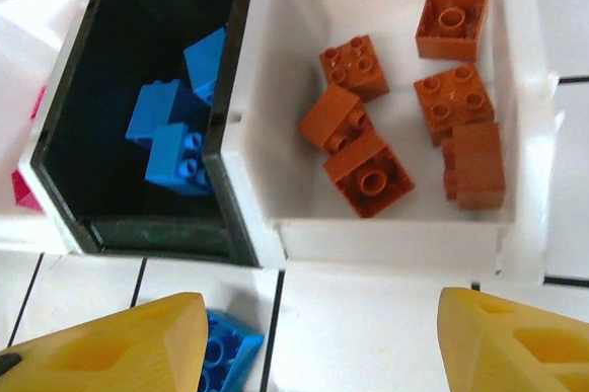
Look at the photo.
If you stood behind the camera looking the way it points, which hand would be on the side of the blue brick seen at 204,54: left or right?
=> Left.
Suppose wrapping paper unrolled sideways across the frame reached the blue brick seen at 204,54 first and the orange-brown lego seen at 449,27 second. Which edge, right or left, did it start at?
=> Left.
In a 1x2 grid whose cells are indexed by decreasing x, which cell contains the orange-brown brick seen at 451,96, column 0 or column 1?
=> Column 0.
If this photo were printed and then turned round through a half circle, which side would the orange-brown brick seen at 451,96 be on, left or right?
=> Left.
